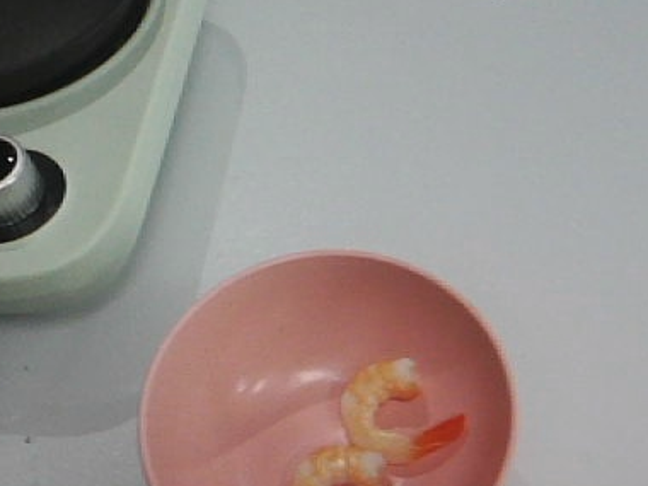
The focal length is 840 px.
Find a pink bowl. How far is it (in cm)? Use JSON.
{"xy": [246, 379], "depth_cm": 34.1}
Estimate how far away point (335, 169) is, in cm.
43.2
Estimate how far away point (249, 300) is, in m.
0.332
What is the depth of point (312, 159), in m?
0.436
